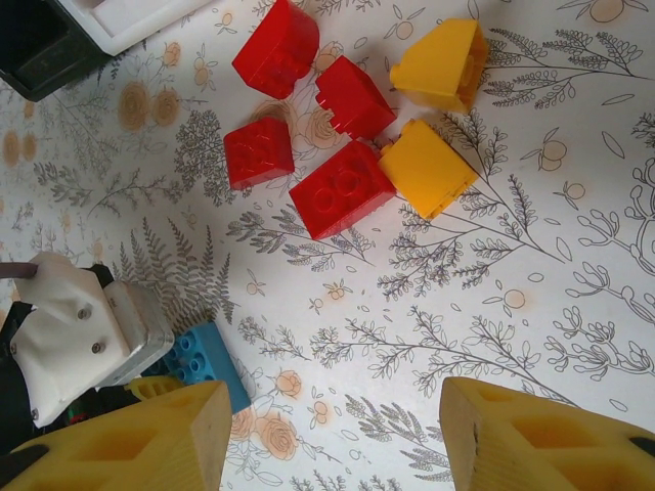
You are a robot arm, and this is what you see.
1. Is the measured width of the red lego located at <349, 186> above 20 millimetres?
Yes
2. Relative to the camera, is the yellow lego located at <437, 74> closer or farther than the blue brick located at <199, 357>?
Closer
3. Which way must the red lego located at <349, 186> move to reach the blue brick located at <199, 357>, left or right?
Left
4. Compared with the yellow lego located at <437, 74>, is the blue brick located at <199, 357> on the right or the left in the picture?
Left
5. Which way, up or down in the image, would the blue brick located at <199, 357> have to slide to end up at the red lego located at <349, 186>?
Up
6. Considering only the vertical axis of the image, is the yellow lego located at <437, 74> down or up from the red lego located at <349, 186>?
Up
